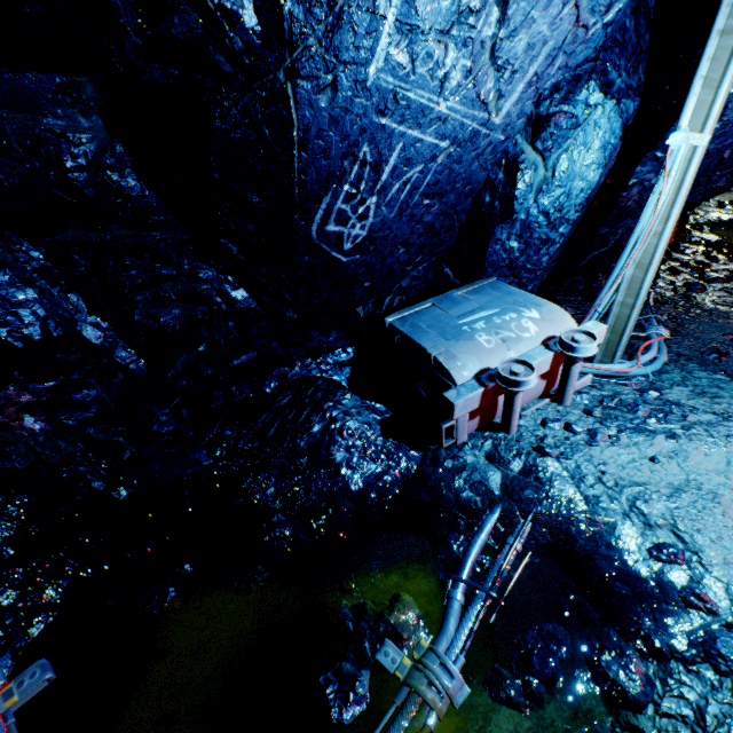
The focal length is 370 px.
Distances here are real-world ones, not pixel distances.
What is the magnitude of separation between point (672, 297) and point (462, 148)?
4.45 m

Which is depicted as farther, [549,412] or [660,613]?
[549,412]

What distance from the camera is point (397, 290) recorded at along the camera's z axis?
4.20 meters

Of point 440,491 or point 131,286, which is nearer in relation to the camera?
point 440,491

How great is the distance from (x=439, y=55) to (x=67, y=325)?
329 cm

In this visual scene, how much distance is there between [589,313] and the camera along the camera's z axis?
3559 millimetres

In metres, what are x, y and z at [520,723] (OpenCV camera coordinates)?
(0.64, 1.48, 1.53)

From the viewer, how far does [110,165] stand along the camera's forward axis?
267 centimetres

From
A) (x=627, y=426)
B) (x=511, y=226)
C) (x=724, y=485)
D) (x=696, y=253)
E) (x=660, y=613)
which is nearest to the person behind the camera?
(x=660, y=613)

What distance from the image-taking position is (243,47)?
1.94 m

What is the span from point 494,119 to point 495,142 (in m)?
0.21

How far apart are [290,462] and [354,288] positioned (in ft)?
6.36

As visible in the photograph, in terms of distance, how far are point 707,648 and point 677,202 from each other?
292 centimetres

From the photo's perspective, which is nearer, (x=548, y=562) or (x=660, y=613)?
(x=660, y=613)

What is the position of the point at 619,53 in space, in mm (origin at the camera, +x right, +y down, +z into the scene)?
(1881, -2334, 2730)

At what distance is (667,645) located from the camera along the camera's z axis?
5.53 feet

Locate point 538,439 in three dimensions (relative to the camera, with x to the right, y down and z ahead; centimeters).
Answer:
(134, 56, 284)

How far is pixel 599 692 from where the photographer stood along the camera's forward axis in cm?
159

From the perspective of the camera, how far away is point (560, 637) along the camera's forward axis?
5.70ft

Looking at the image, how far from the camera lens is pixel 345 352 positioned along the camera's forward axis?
3547mm

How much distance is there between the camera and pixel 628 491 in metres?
2.36

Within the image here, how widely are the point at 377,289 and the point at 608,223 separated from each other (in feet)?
8.90

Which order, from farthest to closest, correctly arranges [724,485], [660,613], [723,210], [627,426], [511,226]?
[723,210]
[511,226]
[627,426]
[724,485]
[660,613]
